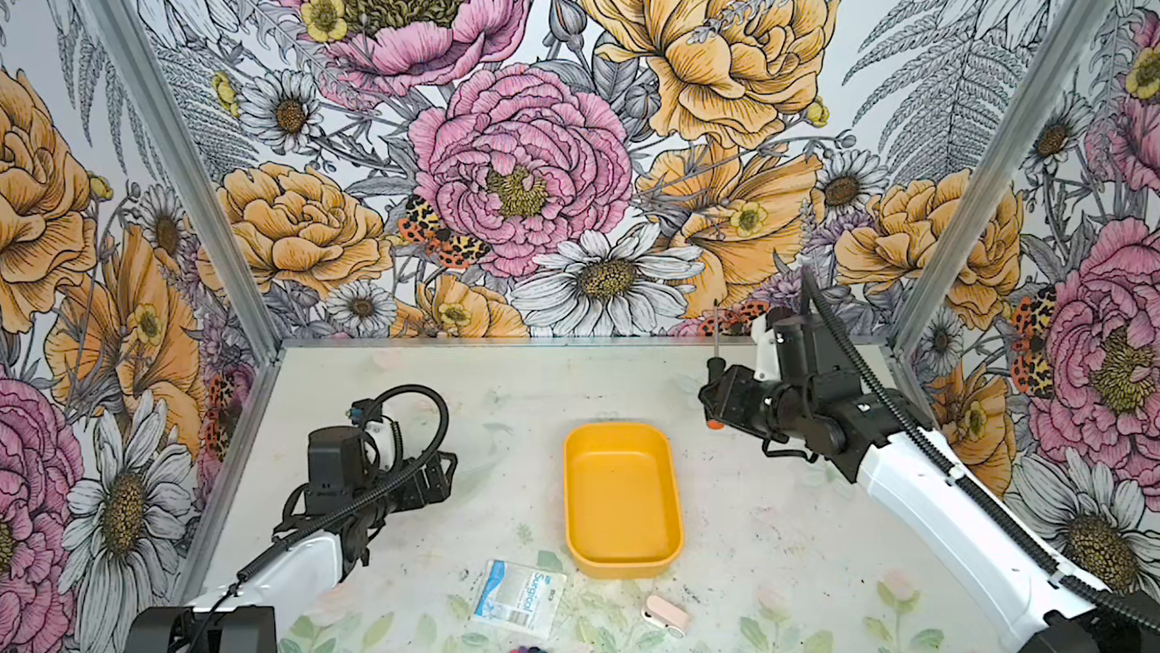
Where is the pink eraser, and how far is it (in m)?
(669, 616), 0.878 m
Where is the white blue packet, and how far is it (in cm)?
(519, 598), 91.4 cm
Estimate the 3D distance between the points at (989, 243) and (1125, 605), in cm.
76.9
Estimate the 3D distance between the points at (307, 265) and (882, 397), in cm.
94.6
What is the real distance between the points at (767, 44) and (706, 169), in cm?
18.7
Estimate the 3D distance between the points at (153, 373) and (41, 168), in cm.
29.8
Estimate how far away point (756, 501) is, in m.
1.025
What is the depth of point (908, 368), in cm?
126.5
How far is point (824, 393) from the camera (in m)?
0.626
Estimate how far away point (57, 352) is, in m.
0.749
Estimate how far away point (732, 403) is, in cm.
73.6
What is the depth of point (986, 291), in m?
1.042
